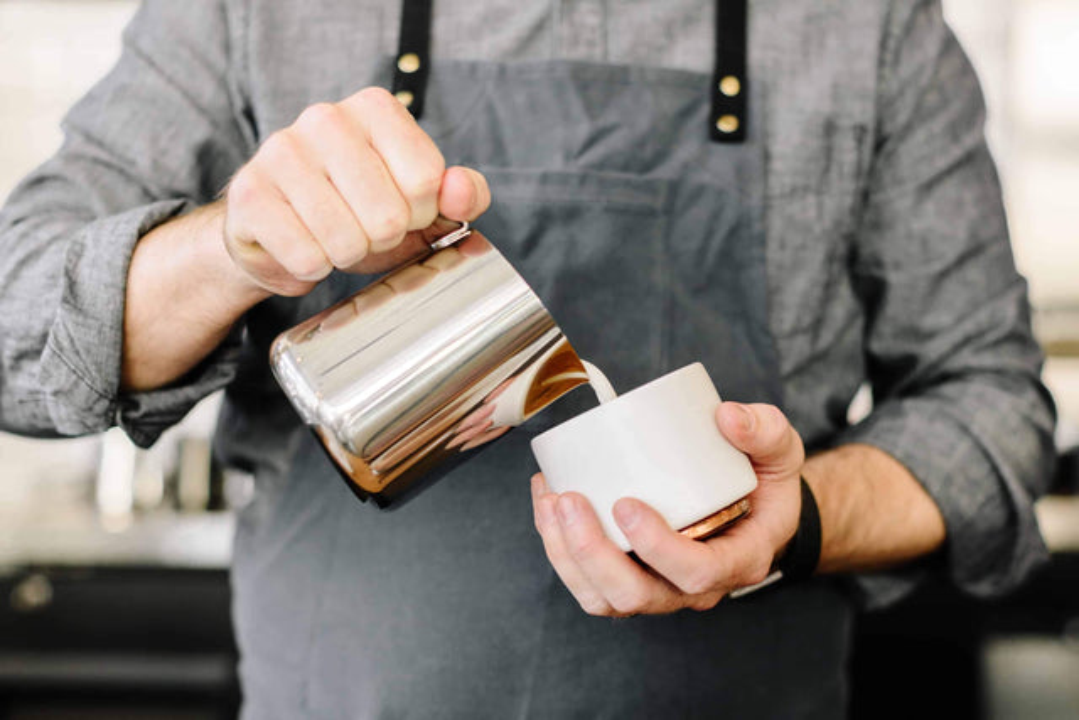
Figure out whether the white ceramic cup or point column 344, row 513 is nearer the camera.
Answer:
The white ceramic cup
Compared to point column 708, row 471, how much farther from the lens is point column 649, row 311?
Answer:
6.3 in
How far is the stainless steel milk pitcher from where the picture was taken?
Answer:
21.6 in
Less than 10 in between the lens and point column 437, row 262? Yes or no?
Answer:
No
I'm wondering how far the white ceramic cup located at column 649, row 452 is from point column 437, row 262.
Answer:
4.4 in
